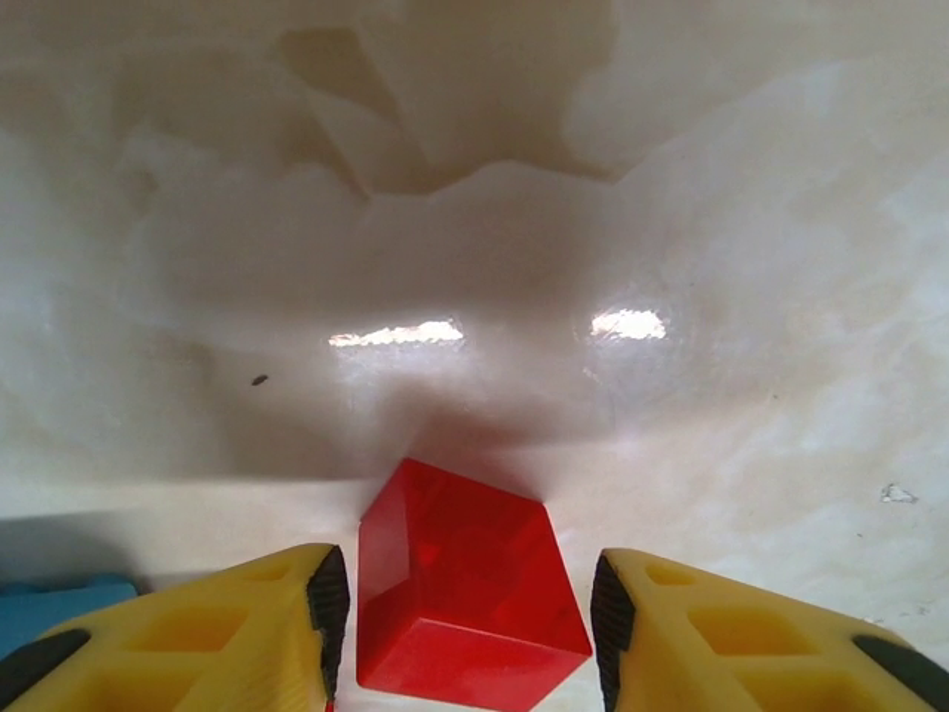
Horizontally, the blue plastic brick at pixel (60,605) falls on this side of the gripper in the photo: left
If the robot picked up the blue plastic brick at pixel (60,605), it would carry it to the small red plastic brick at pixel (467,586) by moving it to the right in the frame.
